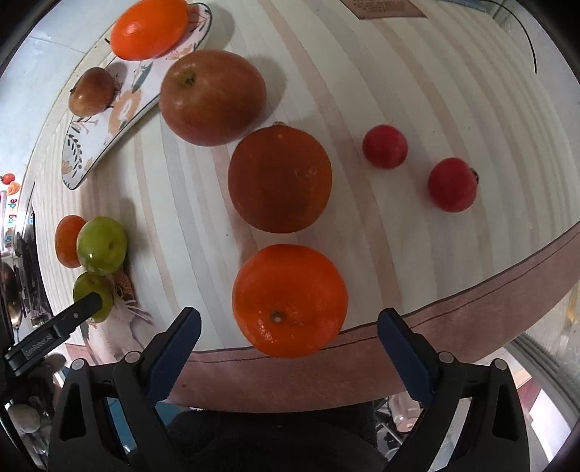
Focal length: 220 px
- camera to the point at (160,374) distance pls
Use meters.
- 0.063 m.
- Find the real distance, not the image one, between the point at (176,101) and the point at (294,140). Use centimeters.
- 6.7 cm.
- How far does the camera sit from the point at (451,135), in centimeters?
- 10.6 cm.
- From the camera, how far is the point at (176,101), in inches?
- 3.4 in.
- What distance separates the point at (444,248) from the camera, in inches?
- 4.7 in.
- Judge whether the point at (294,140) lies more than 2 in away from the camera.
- Yes.
